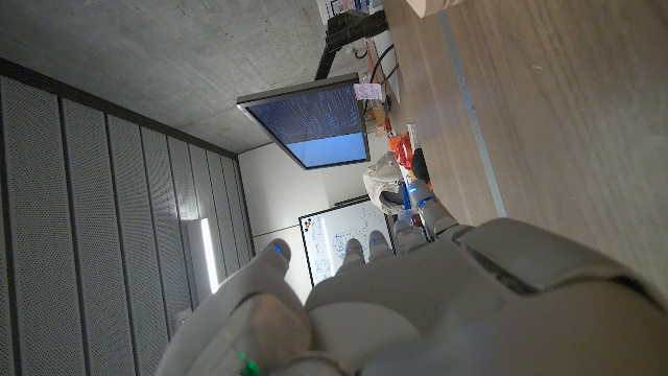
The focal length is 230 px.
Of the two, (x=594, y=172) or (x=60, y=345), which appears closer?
(x=594, y=172)

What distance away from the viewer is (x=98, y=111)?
4.680 ft

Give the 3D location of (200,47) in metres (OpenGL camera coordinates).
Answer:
(-0.741, 0.772, -1.277)

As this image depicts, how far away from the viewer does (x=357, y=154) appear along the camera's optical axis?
1129 mm

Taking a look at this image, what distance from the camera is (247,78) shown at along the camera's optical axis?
1554mm

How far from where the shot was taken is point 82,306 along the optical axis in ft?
3.824

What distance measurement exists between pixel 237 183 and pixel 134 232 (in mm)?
1088

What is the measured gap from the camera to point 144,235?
59.46 inches

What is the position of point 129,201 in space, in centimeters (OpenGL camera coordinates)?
(-131.0, -0.8, -147.6)

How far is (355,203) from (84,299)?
5.196ft

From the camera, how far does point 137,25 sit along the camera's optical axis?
110.6cm

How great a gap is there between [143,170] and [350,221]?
4.833 feet

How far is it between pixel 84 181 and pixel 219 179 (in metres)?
0.996

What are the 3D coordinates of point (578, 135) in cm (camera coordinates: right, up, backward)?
(14.2, 3.5, -13.5)

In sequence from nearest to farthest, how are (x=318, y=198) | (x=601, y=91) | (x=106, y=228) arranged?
1. (x=601, y=91)
2. (x=106, y=228)
3. (x=318, y=198)

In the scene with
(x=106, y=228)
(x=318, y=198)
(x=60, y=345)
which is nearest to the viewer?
(x=60, y=345)

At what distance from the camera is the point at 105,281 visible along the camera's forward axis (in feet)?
4.180

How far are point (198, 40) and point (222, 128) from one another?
2.916 ft

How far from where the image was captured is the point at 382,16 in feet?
2.048

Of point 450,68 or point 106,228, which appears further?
point 106,228

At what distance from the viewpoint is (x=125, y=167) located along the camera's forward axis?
1.499 meters

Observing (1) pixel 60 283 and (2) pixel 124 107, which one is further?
(2) pixel 124 107

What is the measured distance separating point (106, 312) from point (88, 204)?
556mm
